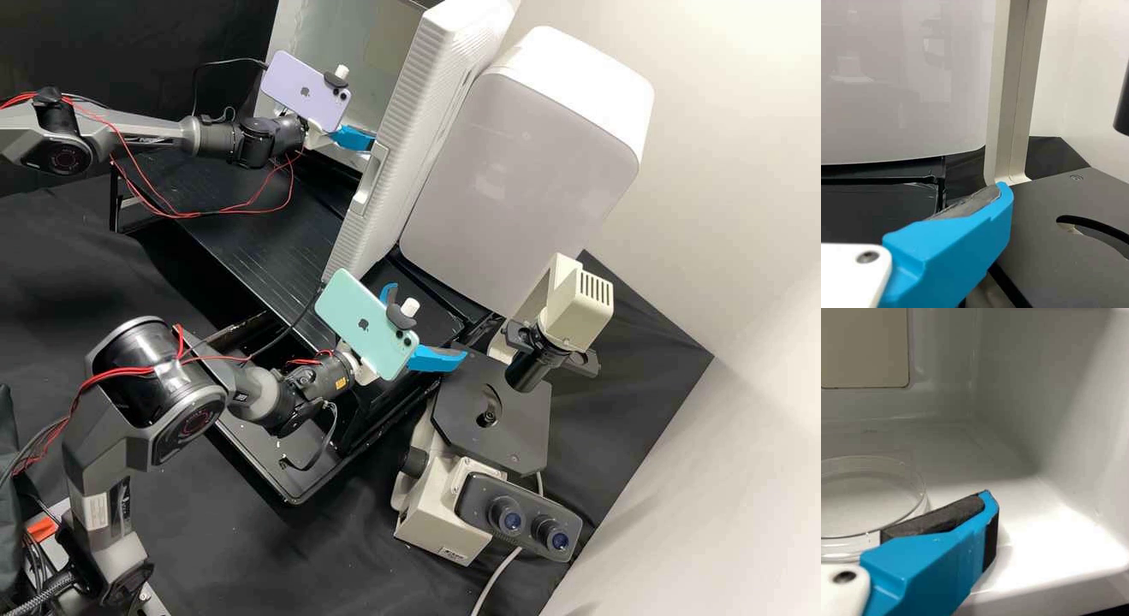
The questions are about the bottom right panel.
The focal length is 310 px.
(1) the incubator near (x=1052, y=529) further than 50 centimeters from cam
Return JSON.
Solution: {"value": false}
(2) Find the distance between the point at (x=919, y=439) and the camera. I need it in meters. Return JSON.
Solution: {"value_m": 0.340}
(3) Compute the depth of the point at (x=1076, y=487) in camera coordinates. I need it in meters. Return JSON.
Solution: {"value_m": 0.228}
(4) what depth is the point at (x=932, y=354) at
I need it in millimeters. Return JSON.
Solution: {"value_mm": 367}
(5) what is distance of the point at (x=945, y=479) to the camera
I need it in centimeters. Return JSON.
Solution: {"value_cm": 26.5}
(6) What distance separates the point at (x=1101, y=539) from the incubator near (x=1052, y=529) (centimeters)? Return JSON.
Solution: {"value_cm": 2.9}
